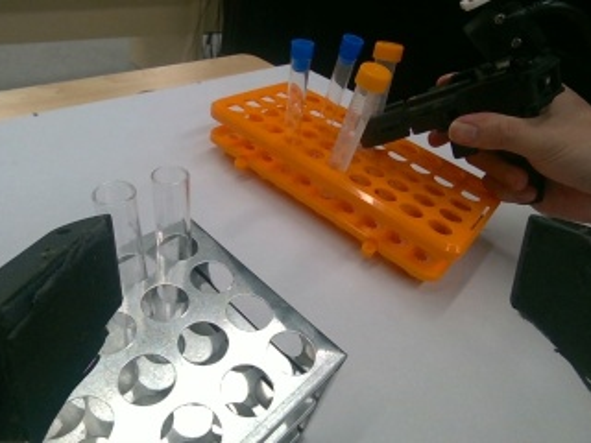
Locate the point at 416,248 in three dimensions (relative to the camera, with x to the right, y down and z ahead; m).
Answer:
(0.090, 0.020, 0.305)

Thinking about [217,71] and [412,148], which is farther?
[217,71]

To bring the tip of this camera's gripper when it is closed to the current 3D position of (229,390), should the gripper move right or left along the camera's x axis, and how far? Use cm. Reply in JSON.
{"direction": "left", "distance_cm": 2.6}

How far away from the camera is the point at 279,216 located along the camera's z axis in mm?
334

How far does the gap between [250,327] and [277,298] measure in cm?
2.1

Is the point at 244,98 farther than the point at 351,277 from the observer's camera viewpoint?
Yes

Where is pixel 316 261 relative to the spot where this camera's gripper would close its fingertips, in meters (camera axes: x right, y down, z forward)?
(0.012, 0.028, 0.191)

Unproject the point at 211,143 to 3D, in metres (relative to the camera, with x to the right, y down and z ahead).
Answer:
(-0.084, -0.079, 0.398)

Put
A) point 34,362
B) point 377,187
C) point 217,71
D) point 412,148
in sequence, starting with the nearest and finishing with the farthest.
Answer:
point 34,362 → point 377,187 → point 412,148 → point 217,71

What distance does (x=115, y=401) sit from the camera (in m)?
0.123

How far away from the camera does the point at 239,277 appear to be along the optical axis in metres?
0.176

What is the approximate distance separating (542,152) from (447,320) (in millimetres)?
130

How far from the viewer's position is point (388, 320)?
27.5cm

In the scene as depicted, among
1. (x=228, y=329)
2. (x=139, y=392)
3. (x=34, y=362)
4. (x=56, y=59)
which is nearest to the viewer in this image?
(x=34, y=362)

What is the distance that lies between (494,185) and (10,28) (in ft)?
5.209

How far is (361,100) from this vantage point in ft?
0.883

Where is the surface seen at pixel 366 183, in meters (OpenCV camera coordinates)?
(0.055, -0.029, 0.317)

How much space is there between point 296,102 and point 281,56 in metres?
1.251

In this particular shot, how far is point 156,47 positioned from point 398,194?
6.274 feet

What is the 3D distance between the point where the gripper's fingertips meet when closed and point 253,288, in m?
0.070

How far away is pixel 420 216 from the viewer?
29.8cm

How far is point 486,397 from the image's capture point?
0.246 meters

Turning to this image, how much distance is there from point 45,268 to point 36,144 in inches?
13.22

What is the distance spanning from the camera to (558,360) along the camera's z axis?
0.282 meters

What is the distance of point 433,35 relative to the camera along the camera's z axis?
1.071 meters

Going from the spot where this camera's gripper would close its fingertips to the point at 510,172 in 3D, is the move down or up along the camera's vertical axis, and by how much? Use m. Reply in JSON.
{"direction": "up", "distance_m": 0.039}

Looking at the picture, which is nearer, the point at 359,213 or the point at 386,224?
the point at 386,224
